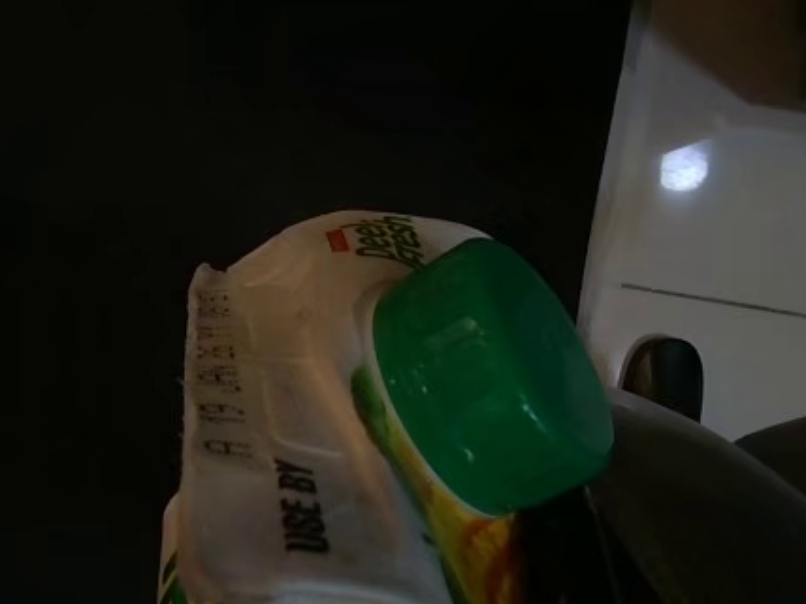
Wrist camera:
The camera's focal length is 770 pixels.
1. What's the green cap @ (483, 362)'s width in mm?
19 millimeters
